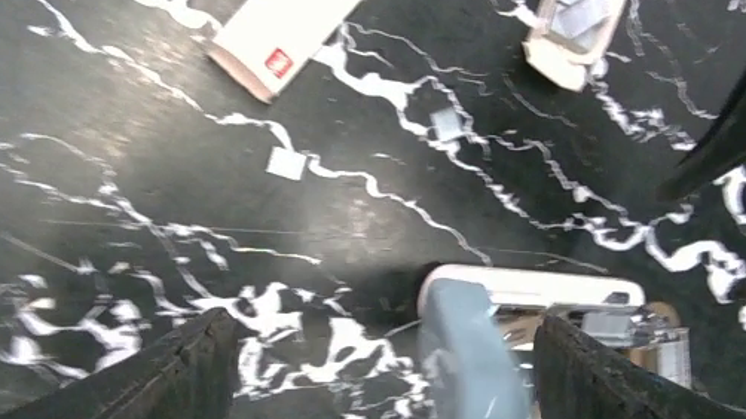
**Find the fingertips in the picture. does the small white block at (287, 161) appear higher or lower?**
higher

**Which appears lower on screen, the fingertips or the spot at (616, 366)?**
the spot at (616, 366)

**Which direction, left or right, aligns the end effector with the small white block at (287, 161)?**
left

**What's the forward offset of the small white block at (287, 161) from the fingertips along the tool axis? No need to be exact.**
9 centimeters

